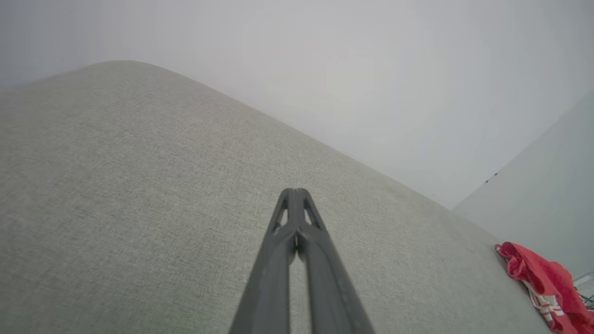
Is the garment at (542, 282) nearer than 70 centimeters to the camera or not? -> yes
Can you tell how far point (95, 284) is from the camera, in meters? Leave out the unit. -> 0.148
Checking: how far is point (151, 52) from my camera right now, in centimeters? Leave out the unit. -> 58.6
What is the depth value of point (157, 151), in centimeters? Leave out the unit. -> 25.0
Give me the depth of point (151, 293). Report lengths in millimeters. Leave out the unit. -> 160
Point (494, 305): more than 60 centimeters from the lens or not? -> no
